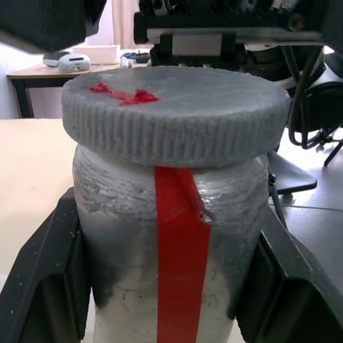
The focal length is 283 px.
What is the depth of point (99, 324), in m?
0.08
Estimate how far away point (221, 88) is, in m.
0.07
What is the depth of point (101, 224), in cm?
6.1
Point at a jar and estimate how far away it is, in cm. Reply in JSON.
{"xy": [120, 243], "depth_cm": 6.0}
